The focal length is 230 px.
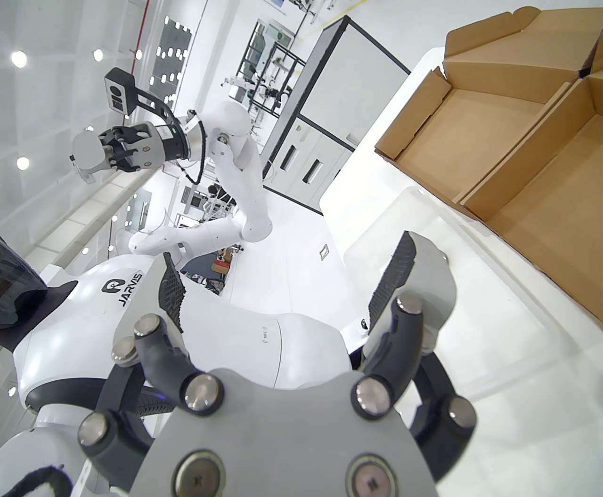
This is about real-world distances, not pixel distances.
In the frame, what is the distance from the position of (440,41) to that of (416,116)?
1873 millimetres

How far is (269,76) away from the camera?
414.0 centimetres

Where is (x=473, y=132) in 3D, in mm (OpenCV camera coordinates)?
(363, -212, 412)

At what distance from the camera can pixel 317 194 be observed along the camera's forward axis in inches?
43.49

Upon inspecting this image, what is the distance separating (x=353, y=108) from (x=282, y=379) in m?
0.98

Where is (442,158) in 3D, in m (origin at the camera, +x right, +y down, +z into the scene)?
(0.328, -0.176, 0.459)

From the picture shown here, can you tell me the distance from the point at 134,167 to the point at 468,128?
2.056 ft

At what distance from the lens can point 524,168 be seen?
290 mm

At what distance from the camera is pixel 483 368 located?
28.0 cm

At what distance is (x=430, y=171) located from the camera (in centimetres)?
47.7

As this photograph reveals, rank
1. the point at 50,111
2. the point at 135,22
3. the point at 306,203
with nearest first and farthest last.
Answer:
the point at 306,203 < the point at 50,111 < the point at 135,22

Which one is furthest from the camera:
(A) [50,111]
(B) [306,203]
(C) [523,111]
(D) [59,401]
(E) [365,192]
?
(A) [50,111]

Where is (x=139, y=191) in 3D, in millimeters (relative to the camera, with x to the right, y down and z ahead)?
(-3867, -1285, 5871)

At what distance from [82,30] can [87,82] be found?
0.91 m

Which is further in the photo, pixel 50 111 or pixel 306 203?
pixel 50 111

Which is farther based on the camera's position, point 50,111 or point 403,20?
point 50,111

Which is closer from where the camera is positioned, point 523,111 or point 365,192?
point 523,111

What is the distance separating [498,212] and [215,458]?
0.45 metres

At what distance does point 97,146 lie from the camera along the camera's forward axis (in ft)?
1.00

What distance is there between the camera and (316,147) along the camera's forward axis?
0.95m

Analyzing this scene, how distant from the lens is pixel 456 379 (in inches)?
11.95

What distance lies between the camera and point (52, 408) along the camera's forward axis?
0.29 meters

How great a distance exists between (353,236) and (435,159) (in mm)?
290
